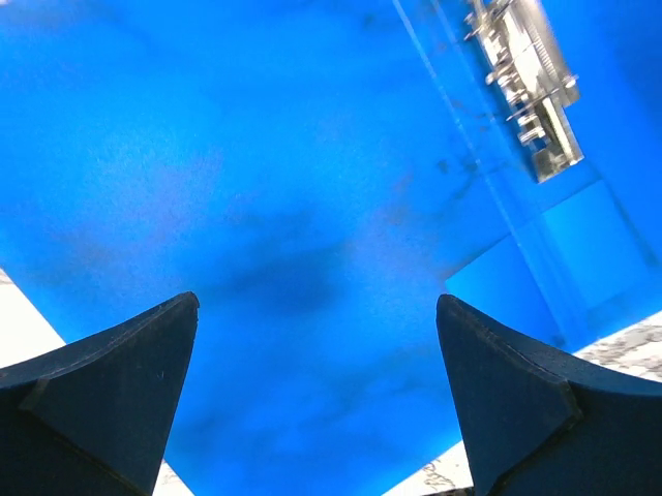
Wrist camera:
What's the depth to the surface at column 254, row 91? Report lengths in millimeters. The depth is 207 millimeters.
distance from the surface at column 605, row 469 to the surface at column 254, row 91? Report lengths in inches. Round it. Looks like 8 inches.
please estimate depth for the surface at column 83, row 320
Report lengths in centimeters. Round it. Roughly 21 centimeters.
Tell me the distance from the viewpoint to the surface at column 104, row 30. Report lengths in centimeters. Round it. Close to 19 centimeters.
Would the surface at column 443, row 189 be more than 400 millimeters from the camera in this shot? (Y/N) N.
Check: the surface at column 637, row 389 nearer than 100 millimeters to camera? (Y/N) Y.
